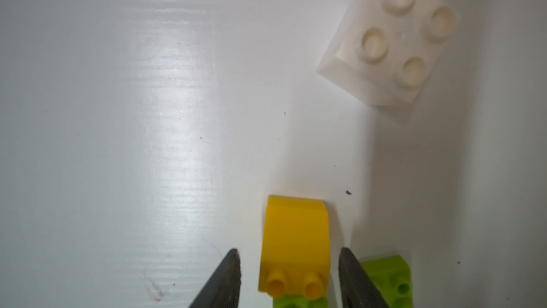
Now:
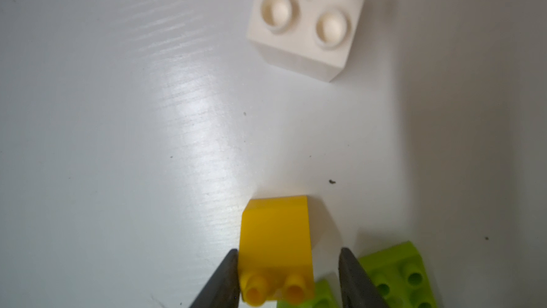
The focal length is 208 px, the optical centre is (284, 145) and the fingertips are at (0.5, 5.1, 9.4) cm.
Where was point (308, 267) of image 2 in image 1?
[325, 267]
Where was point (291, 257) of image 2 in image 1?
[309, 255]
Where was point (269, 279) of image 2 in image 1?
[288, 273]
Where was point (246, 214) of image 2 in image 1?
[269, 209]
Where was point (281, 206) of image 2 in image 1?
[303, 207]
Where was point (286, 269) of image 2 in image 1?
[304, 266]
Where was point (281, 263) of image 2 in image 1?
[300, 260]
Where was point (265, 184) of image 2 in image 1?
[284, 183]
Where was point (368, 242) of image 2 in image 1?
[365, 251]
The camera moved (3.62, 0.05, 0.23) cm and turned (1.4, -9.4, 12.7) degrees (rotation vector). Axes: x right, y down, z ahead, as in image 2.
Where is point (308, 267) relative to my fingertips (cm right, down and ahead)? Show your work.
Same point in image 1: (325, 267)
Lens distortion: small
Without the rotation = (325, 267) rotated by (-1.4, 9.4, -12.7) degrees = (392, 265)
Parallax in x = 392 - 308 = 84 px
Pixels from centre = 392 - 284 = 108 px
Depth = (focal length * move right - pixels from centre * move ahead) / parallax = (208 * 3.62 - 108 * 0.23) / 84 = (752.96 - 24.84) / 84 = 728.12 / 84 = 8.7 cm
Right of the camera ≈ 1.0 cm
Down from the camera ≈ 4.7 cm
Offset = (right, down, depth) - fingertips = (1.0, 4.7, 8.7) - (0.5, 5.1, 9.4) = (0.5, -0.4, -0.7) cm
Would the fingertips close on that exact spot? yes
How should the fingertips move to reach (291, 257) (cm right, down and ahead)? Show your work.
Same point in image 1: (309, 255)
Lens distortion: small
Without the rotation = (309, 255) rotated by (-1.4, 9.4, -12.7) degrees = (371, 254)
Parallax in x = 371 - 291 = 80 px
Pixels from centre = 371 - 284 = 87 px
Depth = (focal length * move right - pixels from centre * move ahead) / parallax = (208 * 3.62 - 87 * 0.23) / 80 = (752.96 - 20.01) / 80 = 732.95 / 80 = 9.2 cm
Right of the camera ≈ 0.3 cm
Down from the camera ≈ 4.6 cm
Offset = (right, down, depth) - fingertips = (0.3, 4.6, 9.2) - (0.5, 5.1, 9.4) = (-0.2, -0.5, -0.2) cm
Would the fingertips close on that exact spot? yes
